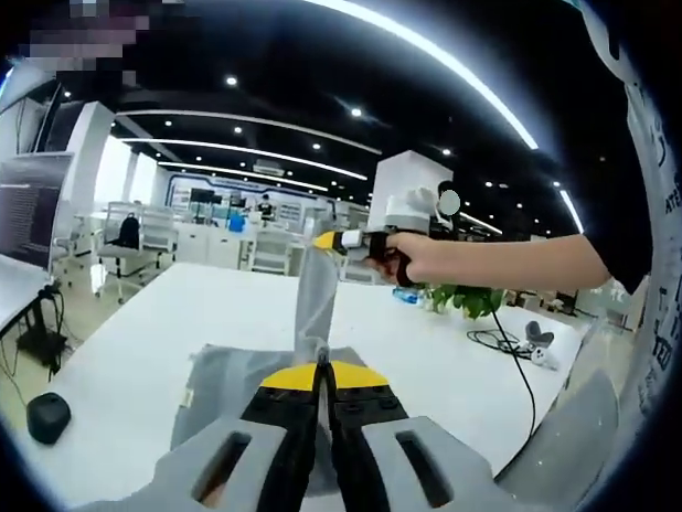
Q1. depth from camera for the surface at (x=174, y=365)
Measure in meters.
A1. 0.308 meters.

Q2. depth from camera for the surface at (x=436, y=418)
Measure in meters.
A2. 0.321 meters.

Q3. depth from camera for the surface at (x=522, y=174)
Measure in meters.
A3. 3.170 meters.

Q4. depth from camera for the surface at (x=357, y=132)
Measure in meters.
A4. 3.672 meters.

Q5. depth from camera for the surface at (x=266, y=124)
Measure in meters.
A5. 3.747 meters.

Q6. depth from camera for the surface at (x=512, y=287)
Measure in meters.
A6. 0.217 meters.

